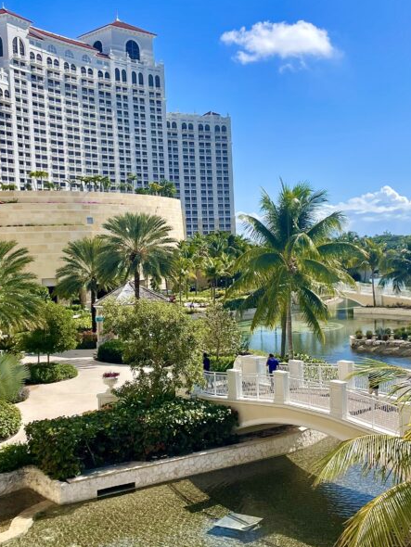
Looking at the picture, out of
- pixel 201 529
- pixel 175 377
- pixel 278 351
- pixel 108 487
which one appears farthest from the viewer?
pixel 278 351

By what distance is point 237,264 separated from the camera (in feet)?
76.5

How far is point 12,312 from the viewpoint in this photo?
931 inches

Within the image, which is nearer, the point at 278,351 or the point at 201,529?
the point at 201,529

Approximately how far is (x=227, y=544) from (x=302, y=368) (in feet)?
21.5

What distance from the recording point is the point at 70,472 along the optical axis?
15090 mm

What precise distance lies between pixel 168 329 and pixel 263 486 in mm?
5307

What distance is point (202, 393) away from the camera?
60.7 feet

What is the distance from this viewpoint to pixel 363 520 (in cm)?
483

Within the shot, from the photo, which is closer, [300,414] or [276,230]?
[300,414]

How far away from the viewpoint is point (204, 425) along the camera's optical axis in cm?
1712

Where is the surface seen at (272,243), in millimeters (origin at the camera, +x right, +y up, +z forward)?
(2747, 1224, 23820)

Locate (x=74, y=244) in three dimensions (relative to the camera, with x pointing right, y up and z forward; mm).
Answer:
(-9019, 2003, 40656)

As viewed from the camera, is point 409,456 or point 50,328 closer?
point 409,456

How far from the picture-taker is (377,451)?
17.3 ft

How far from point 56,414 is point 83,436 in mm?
5103

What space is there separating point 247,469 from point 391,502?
1254 centimetres

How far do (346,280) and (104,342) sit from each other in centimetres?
1491

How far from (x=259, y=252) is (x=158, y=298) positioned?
10.9m

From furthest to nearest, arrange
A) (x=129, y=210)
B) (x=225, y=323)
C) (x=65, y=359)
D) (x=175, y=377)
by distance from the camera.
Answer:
(x=129, y=210) → (x=65, y=359) → (x=225, y=323) → (x=175, y=377)

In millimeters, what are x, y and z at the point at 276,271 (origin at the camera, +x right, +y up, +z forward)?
(2819, 82, 23157)

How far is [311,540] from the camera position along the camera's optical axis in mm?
12298

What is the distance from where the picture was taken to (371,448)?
534 cm
